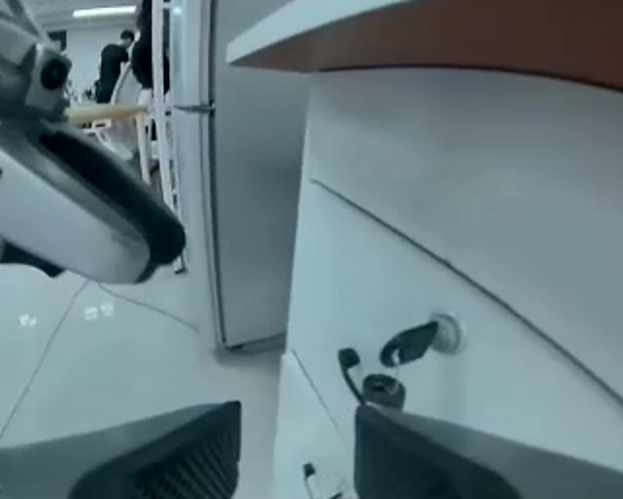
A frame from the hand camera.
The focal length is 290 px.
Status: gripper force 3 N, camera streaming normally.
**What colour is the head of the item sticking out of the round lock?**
Its head is black.

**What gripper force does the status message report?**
The status message reports a gripper force of 3 N.

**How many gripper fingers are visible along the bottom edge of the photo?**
Two gripper fingers are visible along the bottom edge.

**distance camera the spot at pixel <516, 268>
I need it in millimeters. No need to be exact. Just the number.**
90

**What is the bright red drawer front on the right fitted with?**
The drawer front is not bright red but whitish, and it has a lock with a key in it.

